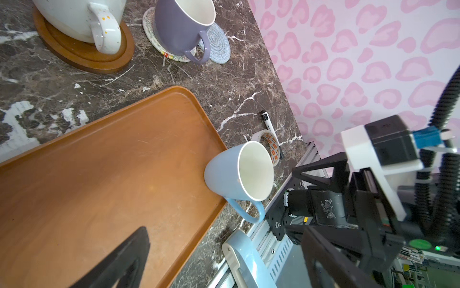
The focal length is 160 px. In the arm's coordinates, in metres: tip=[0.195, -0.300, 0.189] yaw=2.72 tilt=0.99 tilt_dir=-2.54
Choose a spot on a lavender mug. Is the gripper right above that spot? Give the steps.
Lavender mug: at (184, 18)
Where the gripper would land: (142, 217)
Gap right in the picture ~ -0.001 m
Gap up in the picture ~ 0.263 m
Picture right, in the arm's axes = (cos(yaw), sin(yaw)) = (cos(2.72), sin(2.72)) = (-0.912, 0.409)
Picture up, in the arm's axes = (-sin(yaw), cos(yaw)) = (-0.409, -0.912)
Move = gap right * picture right + gap up * picture up = -0.001 * (-0.912, 0.409) + 0.263 * (-0.409, -0.912) = (-0.107, -0.240) m
Goal = tip + move = (0.195, -0.300) + (-0.107, -0.240) = (0.088, -0.540) m
Length of the move = sqrt((-0.107)**2 + (-0.240)**2) = 0.263 m
Lined up (within 0.02 m)? 0.263 >= 0.02, so no
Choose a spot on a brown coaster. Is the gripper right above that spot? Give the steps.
Brown coaster: at (79, 53)
Where the gripper would land: (142, 217)
Gap right in the picture ~ -0.109 m
Gap up in the picture ~ 0.194 m
Picture right, in the arm's axes = (cos(yaw), sin(yaw)) = (cos(2.72), sin(2.72)) = (-0.912, 0.409)
Picture up, in the arm's axes = (-sin(yaw), cos(yaw)) = (-0.409, -0.912)
Move = gap right * picture right + gap up * picture up = -0.109 * (-0.912, 0.409) + 0.194 * (-0.409, -0.912) = (0.020, -0.222) m
Goal = tip + move = (0.195, -0.300) + (0.020, -0.222) = (0.215, -0.522) m
Length of the move = sqrt(0.020**2 + (-0.222)**2) = 0.223 m
Lined up (within 0.02 m)? 0.223 >= 0.02, so no
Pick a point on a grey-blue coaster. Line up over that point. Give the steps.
Grey-blue coaster: at (219, 56)
Where the gripper would land: (142, 217)
Gap right in the picture ~ 0.123 m
Gap up in the picture ~ 0.334 m
Picture right, in the arm's axes = (cos(yaw), sin(yaw)) = (cos(2.72), sin(2.72)) = (-0.912, 0.409)
Picture up, in the arm's axes = (-sin(yaw), cos(yaw)) = (-0.409, -0.912)
Move = gap right * picture right + gap up * picture up = 0.123 * (-0.912, 0.409) + 0.334 * (-0.409, -0.912) = (-0.249, -0.254) m
Goal = tip + move = (0.195, -0.300) + (-0.249, -0.254) = (-0.054, -0.554) m
Length of the move = sqrt((-0.249)**2 + (-0.254)**2) = 0.356 m
Lined up before the move (within 0.02 m)? 0.356 >= 0.02, so no
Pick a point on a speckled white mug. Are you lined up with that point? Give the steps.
Speckled white mug: at (88, 20)
Where the gripper would land: (142, 217)
Gap right in the picture ~ -0.101 m
Gap up in the picture ~ 0.200 m
Picture right, in the arm's axes = (cos(yaw), sin(yaw)) = (cos(2.72), sin(2.72)) = (-0.912, 0.409)
Picture up, in the arm's axes = (-sin(yaw), cos(yaw)) = (-0.409, -0.912)
Move = gap right * picture right + gap up * picture up = -0.101 * (-0.912, 0.409) + 0.200 * (-0.409, -0.912) = (0.010, -0.224) m
Goal = tip + move = (0.195, -0.300) + (0.010, -0.224) = (0.205, -0.524) m
Length of the move = sqrt(0.010**2 + (-0.224)**2) = 0.224 m
Lined up (within 0.02 m)? 0.224 >= 0.02, so no
